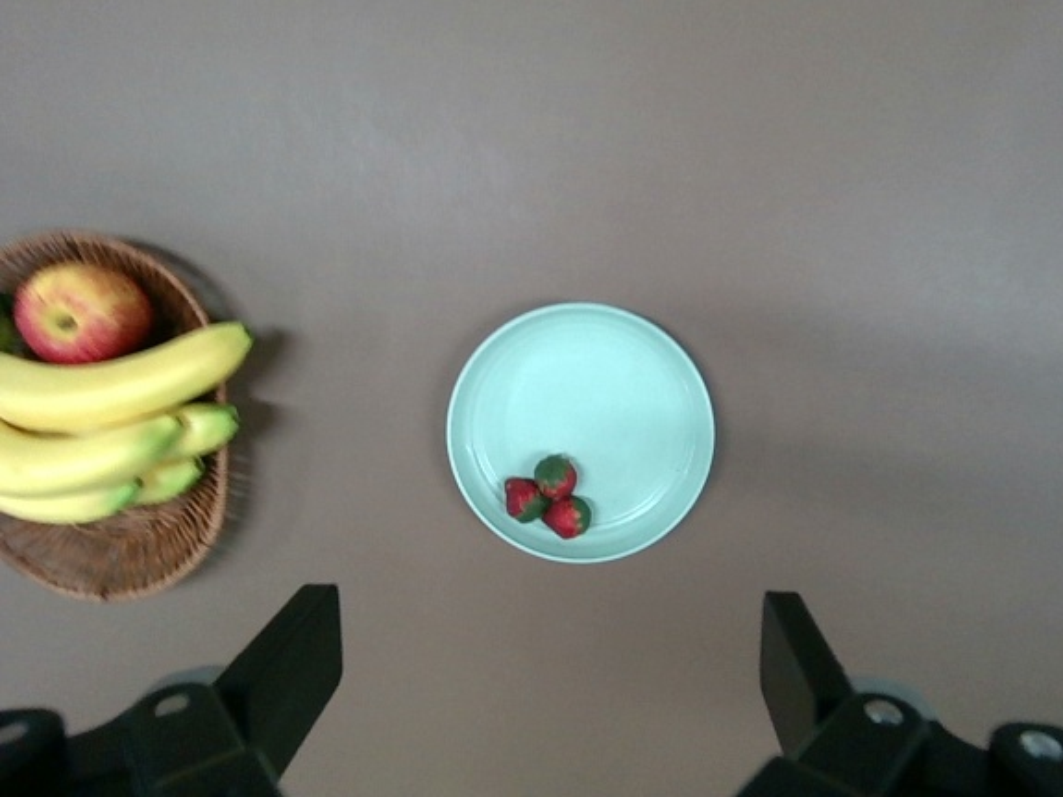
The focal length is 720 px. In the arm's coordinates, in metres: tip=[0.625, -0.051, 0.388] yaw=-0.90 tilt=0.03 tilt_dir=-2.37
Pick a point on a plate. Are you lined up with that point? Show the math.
Plate: pixel (610, 381)
Where the gripper would land: (582, 381)
Gap right in the picture ≈ 0.021 m
Gap up in the picture ≈ 0.000 m
Picture right, in the arm's axes = (cos(yaw), sin(yaw)) = (cos(-0.90), sin(-0.90)) = (0.622, -0.783)
Picture up, in the arm's axes = (-sin(yaw), cos(yaw)) = (0.783, 0.622)
Move = gap right · picture right + gap up · picture up = 0.021 · (0.622, -0.783) + 0.000 · (0.783, 0.622) = (0.013, -0.016) m
Goal = tip + move = (0.625, -0.051) + (0.013, -0.016) = (0.638, -0.067) m
Length of the move = √(0.013² + (-0.016)²) = 0.021 m
Lined up (within 0.02 m)? 0.021 ≥ 0.02, so no
